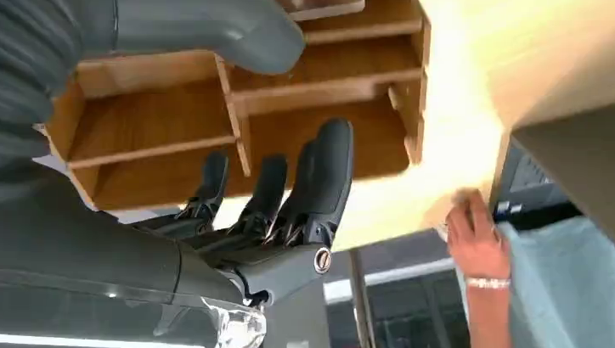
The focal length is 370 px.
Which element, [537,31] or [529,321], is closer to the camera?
[537,31]

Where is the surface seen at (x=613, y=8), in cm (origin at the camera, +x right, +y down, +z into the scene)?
(24.6, -13.3, 30.0)

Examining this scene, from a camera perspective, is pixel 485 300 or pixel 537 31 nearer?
pixel 537 31

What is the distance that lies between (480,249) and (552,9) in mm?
333

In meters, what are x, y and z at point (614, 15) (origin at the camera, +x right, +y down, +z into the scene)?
(0.252, -0.130, 0.306)

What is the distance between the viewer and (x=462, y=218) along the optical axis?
0.548m

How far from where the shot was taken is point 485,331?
0.532 metres

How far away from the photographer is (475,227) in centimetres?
53.5

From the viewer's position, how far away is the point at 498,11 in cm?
29.0

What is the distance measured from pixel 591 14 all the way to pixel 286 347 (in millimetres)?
1074

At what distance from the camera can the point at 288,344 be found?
110.9 centimetres

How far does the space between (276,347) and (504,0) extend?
3.551ft

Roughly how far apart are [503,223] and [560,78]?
0.306 metres

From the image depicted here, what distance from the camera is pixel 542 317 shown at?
54.0 centimetres

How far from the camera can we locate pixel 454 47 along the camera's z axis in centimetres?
31.5

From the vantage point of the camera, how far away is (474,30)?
30.2cm

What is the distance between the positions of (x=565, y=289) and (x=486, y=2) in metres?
0.467

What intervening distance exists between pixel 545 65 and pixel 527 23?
65 mm

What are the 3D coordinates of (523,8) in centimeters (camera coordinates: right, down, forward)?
(16.9, -13.0, 28.9)

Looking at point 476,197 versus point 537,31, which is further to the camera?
point 476,197

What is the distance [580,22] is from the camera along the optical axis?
1.010 ft
